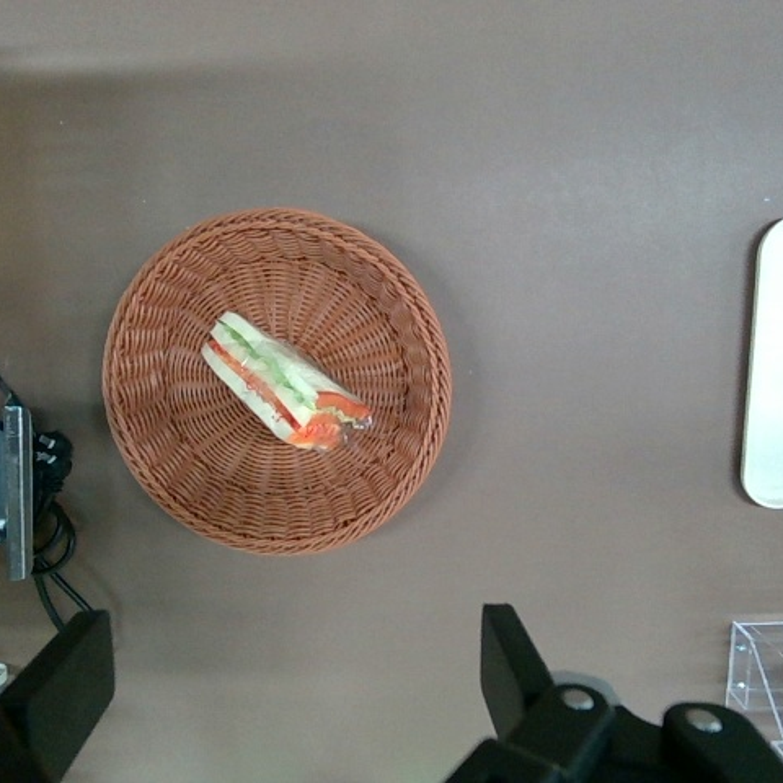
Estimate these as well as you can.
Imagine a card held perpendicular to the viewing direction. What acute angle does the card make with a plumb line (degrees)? about 80 deg
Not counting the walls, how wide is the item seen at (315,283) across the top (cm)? about 27.4 centimetres
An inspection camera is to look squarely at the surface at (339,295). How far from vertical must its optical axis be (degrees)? about 4 deg
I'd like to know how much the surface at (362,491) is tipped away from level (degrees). about 50 deg
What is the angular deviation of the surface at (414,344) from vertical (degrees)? about 29 deg
